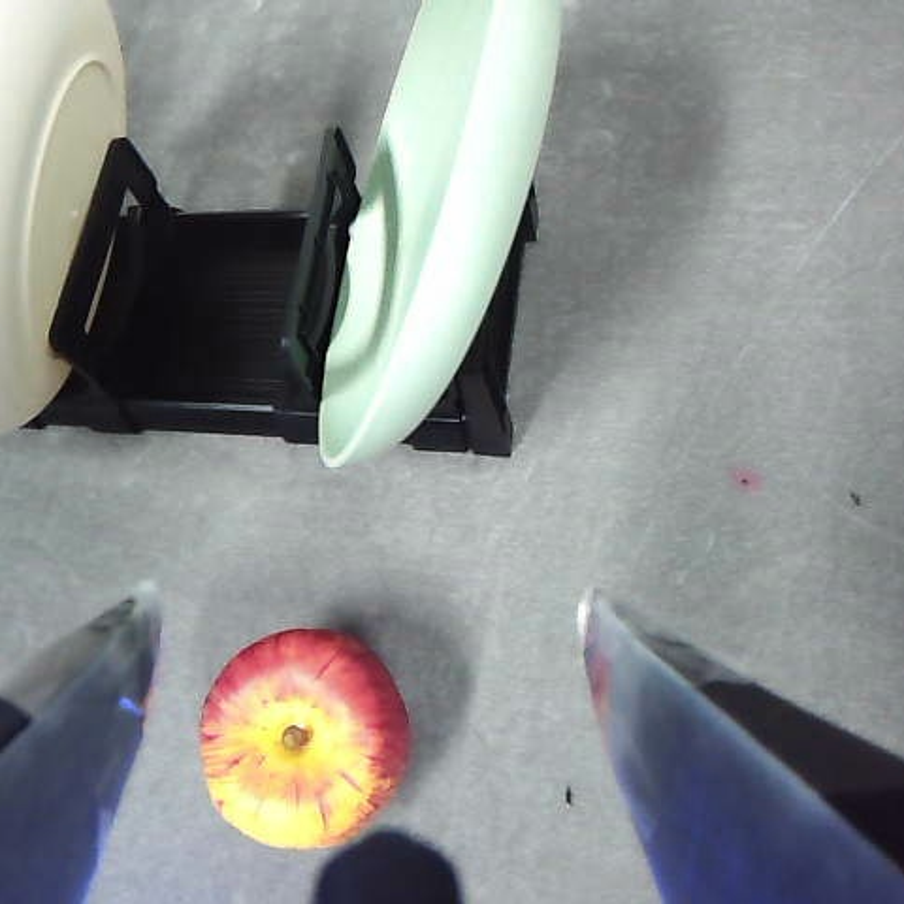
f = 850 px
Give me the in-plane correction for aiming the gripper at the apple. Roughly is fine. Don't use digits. twenty-three millimetres left, one hundred twelve millimetres down
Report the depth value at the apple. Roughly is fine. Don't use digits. two hundred eighty-two millimetres
